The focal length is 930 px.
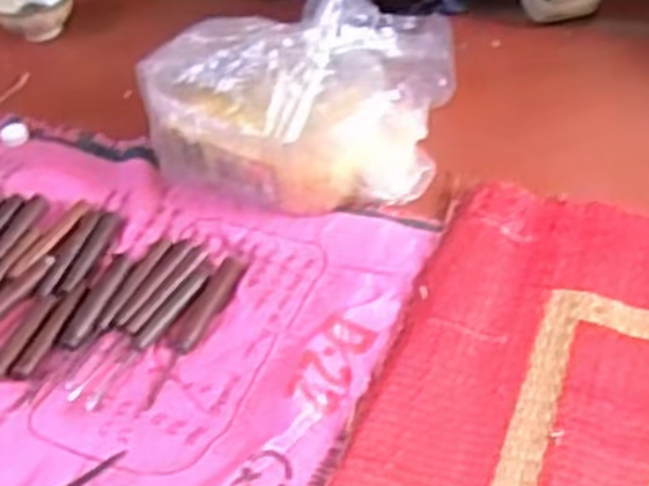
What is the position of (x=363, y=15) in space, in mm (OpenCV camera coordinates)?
(40, -233, 959)

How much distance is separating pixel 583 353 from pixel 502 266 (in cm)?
11.9

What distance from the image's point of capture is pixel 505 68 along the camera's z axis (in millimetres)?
1123

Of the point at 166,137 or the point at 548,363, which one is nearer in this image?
the point at 548,363

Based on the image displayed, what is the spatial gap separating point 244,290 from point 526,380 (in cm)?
27.5

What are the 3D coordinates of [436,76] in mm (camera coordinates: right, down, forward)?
(116, -173, 967)

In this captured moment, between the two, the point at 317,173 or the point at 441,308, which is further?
the point at 317,173

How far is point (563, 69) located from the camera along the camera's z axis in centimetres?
110.5

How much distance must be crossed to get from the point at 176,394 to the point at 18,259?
24.7 cm

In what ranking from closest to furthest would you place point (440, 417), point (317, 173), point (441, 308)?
point (440, 417), point (441, 308), point (317, 173)

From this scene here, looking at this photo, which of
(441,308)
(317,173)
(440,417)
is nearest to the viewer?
(440,417)

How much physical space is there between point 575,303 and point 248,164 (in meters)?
0.343

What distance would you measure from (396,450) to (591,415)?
0.523ft

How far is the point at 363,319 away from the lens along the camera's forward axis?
83.1cm

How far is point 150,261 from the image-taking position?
3.016ft

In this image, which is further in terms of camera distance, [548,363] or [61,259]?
[61,259]

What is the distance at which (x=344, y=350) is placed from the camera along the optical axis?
0.808 metres

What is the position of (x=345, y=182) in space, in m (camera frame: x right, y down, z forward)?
(0.021, -0.060, 0.931)

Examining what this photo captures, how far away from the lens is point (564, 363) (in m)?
0.774

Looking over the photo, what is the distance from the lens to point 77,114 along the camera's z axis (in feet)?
3.610

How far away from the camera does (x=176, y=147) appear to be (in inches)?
38.20

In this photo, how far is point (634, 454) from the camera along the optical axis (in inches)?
28.11

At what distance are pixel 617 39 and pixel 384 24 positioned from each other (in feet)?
1.053
